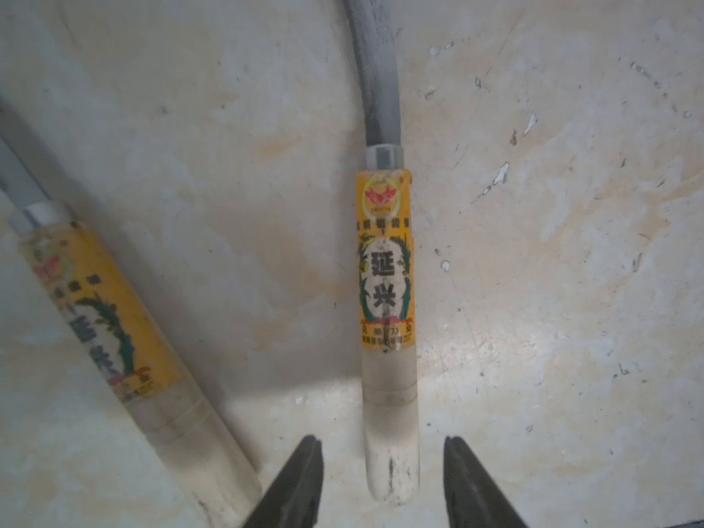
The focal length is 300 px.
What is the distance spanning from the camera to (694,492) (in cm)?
14.3

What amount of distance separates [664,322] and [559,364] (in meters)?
0.054

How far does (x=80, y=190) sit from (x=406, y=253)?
0.392ft

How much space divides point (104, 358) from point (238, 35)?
115 mm

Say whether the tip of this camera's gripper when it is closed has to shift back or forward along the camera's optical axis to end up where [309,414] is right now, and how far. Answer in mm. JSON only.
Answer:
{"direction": "forward", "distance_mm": 38}

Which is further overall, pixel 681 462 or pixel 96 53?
pixel 681 462

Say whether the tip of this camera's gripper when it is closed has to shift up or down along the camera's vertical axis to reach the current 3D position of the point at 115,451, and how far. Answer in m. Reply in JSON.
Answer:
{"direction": "down", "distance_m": 0.020}

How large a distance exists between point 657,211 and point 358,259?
5.20 inches

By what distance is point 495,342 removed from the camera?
0.418ft

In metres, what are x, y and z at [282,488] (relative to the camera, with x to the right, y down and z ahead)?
(-0.016, 0.050, 0.070)

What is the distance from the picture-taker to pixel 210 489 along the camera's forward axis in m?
0.114

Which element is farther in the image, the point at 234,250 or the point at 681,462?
the point at 681,462

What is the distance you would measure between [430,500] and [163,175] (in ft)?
0.582

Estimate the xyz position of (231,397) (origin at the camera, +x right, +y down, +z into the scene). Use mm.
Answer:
(-51, 54, 128)

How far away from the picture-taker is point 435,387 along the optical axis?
130 millimetres

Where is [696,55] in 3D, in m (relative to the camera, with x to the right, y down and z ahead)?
(0.138, -0.078, 0.111)

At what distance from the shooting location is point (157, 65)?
110mm

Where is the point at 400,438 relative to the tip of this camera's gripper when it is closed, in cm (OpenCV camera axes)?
(1.2, 0.9, 1.9)

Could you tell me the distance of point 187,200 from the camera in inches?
4.57

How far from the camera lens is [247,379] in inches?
5.01

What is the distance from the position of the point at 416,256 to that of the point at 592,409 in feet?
0.376

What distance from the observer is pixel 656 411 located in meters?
0.134

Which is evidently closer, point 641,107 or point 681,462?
point 641,107

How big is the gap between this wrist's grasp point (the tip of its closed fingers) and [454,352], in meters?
0.055

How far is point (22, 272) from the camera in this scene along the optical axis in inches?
4.78
